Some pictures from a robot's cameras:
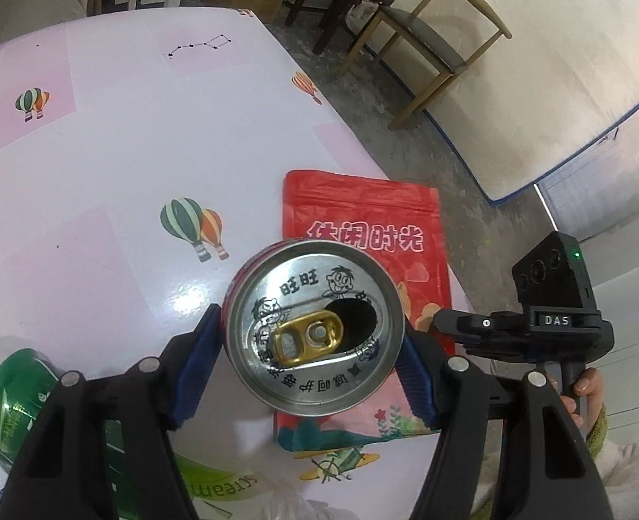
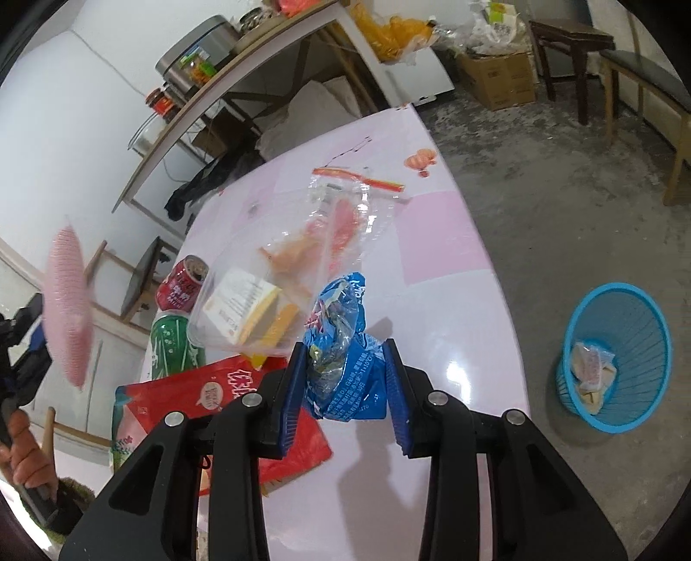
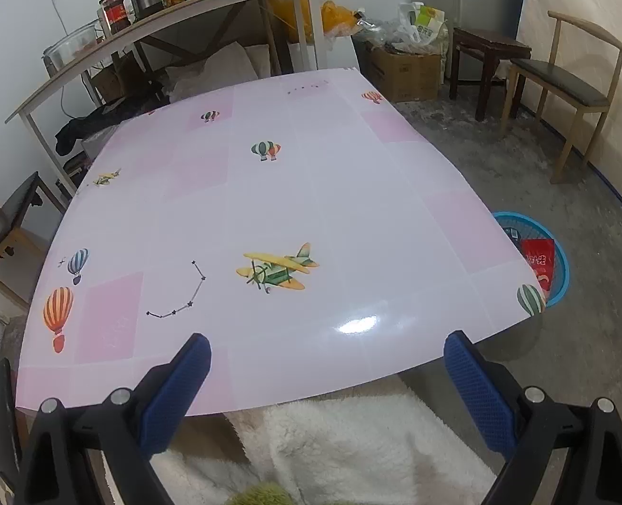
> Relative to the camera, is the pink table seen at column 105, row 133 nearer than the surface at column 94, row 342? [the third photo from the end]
no
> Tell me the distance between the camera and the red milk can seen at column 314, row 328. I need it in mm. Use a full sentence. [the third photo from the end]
The camera is 94 mm from the red milk can seen at column 314, row 328.
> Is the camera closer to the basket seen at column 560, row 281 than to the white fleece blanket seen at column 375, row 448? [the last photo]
no
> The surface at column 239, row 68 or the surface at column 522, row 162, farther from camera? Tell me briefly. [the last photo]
The surface at column 239, row 68.
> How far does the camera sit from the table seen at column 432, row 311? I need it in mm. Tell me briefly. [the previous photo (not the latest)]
185 mm or so.
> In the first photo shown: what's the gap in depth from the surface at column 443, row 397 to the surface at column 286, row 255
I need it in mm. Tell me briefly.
by 28 mm
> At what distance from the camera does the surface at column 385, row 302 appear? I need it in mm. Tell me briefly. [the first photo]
95 mm, roughly.
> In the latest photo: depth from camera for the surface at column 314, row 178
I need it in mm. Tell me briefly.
315 mm from the camera.
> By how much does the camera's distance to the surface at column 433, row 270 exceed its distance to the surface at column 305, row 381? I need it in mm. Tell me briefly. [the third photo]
Something like 35 mm.
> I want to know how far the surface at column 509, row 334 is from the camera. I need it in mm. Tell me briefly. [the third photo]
That's 597 mm.
